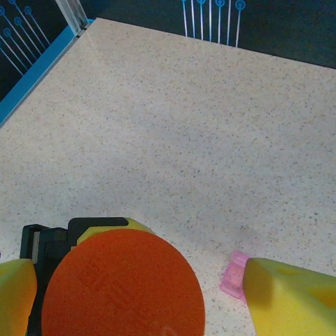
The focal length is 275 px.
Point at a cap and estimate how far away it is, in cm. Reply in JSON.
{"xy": [119, 269], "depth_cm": 8.6}
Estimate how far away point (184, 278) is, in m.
0.089
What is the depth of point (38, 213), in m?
0.484
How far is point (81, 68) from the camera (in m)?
0.622
